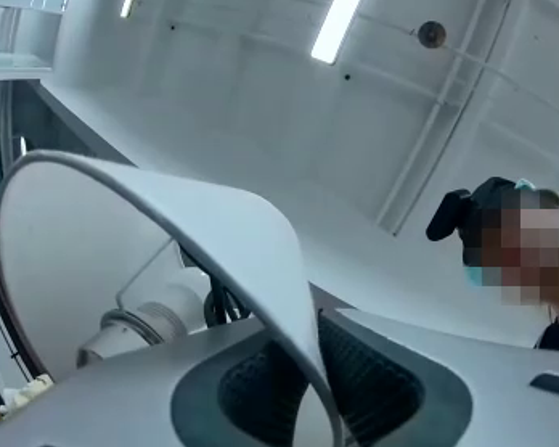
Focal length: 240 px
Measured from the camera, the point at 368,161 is 89.7 inches away.
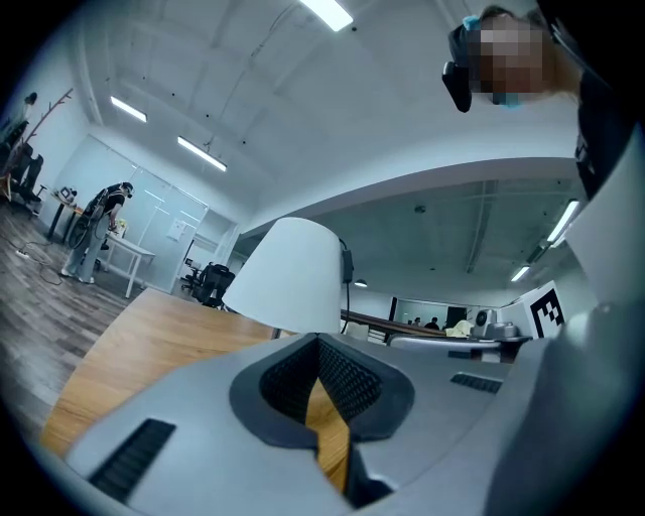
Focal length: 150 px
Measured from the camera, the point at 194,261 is 178.5 inches away.
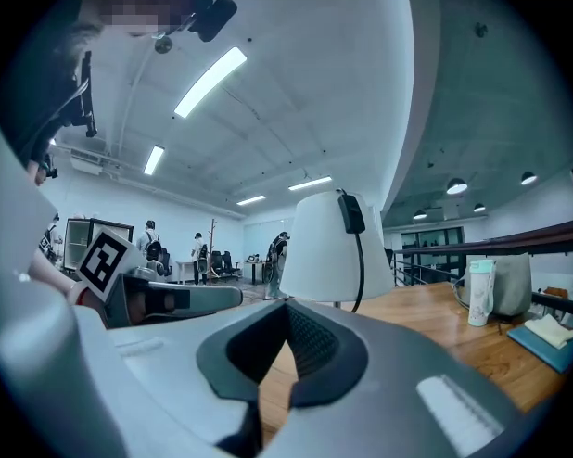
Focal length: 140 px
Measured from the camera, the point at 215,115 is 86.3 inches away.
